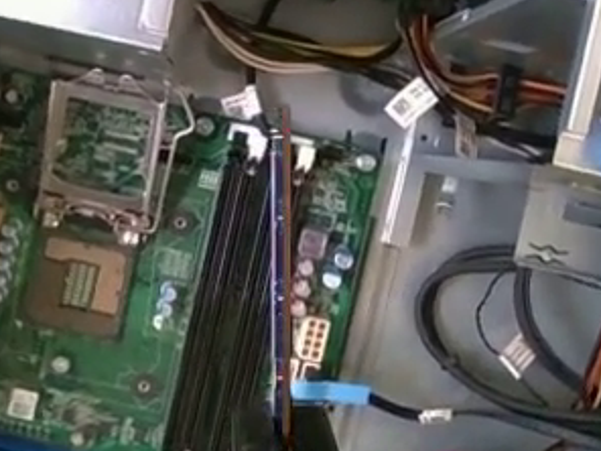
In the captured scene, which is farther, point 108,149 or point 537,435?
point 537,435

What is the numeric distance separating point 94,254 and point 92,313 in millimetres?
26

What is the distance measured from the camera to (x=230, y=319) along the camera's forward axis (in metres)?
0.354

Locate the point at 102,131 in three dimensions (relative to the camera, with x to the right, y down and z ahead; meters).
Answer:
(-0.087, -0.041, 0.344)

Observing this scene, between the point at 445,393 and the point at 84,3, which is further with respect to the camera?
the point at 445,393

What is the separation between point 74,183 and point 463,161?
0.163 metres

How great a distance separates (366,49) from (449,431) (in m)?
0.182

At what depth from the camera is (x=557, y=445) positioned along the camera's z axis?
1.243 feet

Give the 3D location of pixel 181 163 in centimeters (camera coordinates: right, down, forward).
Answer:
(-5.2, -2.7, 34.8)

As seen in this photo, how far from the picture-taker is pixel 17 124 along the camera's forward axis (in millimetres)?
339

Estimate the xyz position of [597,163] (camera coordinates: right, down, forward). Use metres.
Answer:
(0.078, -0.017, 0.218)

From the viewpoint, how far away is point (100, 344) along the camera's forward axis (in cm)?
35.4

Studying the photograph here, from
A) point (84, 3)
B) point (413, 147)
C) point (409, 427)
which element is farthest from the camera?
point (409, 427)

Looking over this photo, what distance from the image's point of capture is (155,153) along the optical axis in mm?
327

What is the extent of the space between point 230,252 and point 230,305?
0.023m

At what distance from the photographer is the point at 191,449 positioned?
1.176ft

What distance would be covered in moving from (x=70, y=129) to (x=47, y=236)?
0.048 meters

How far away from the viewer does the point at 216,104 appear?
357 millimetres

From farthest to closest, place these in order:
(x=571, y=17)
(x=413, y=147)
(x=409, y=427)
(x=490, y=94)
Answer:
(x=409, y=427), (x=413, y=147), (x=490, y=94), (x=571, y=17)

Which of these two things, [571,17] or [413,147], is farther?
[413,147]

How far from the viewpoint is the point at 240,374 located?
0.358 m

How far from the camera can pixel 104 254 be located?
13.65 inches

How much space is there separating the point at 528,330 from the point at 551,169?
14.6 centimetres
